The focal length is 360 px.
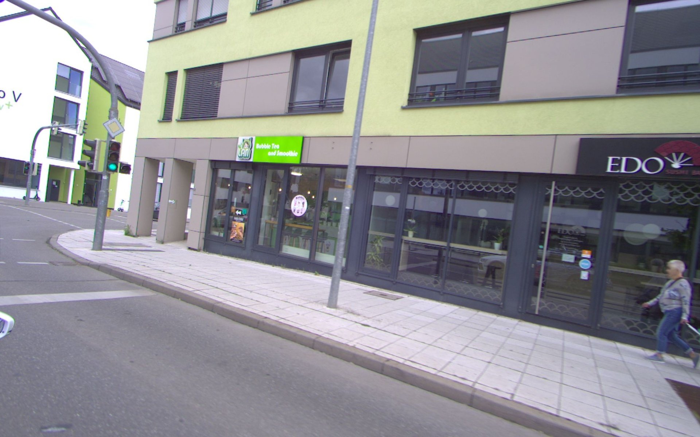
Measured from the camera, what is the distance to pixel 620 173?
253 inches

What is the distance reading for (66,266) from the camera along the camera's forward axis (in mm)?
7586

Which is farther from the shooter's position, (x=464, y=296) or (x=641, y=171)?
(x=464, y=296)

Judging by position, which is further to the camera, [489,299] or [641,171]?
[489,299]

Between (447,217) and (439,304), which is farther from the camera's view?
(447,217)

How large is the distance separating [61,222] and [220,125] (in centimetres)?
1048

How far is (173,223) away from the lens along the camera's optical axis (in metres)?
14.1

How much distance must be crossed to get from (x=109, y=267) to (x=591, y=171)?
9.70 metres

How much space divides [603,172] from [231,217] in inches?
411

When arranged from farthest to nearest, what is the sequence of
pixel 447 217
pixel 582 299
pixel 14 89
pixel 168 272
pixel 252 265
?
pixel 14 89, pixel 447 217, pixel 252 265, pixel 582 299, pixel 168 272

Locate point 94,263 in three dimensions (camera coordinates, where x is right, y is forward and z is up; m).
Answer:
(-5.64, 7.90, -0.75)

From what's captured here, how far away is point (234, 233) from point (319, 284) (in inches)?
189

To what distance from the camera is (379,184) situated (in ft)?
33.9

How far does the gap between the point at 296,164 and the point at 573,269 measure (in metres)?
7.74

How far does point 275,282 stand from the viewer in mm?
8221

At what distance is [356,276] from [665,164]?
6.61 metres

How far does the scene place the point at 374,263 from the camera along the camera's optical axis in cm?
947

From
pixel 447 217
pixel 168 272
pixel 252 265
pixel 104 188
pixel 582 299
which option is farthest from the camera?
pixel 104 188

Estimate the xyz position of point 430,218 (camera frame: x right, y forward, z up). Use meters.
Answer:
(3.00, 13.68, 0.37)

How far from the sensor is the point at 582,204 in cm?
1026

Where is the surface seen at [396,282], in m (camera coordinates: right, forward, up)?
(1.11, 8.91, -1.29)

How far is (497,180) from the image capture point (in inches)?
302

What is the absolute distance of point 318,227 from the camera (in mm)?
10388
